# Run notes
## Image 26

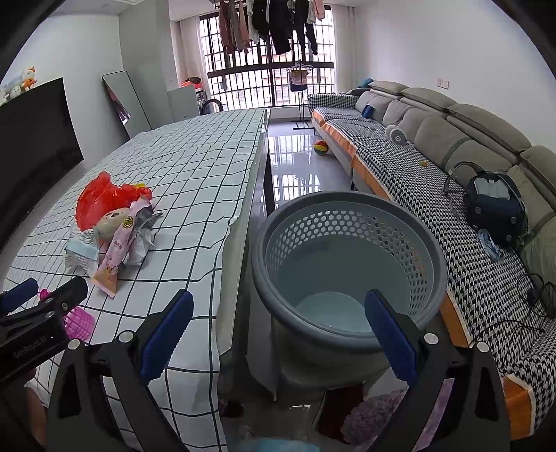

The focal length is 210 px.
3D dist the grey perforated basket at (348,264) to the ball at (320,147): 6.7 feet.
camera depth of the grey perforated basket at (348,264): 1.4 feet.
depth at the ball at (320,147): 7.1 feet.
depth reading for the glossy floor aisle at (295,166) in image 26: 6.7 feet.
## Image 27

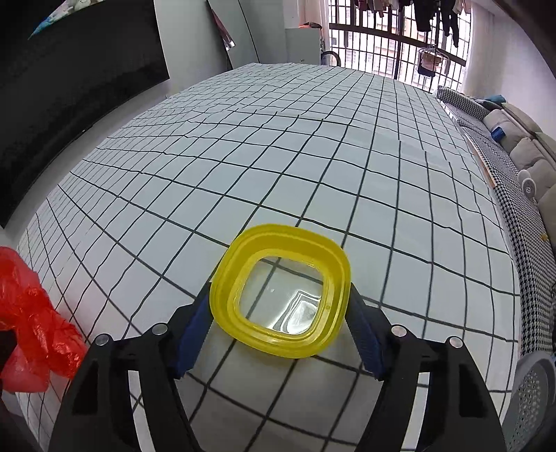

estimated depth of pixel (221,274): 0.4 feet.
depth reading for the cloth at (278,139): 0.8 feet.
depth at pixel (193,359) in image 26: 0.5 feet.
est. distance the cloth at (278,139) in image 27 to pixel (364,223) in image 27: 0.5 feet.
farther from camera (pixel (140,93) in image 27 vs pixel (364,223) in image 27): Pixel (140,93) in image 27.
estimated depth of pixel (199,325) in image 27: 0.3 feet.
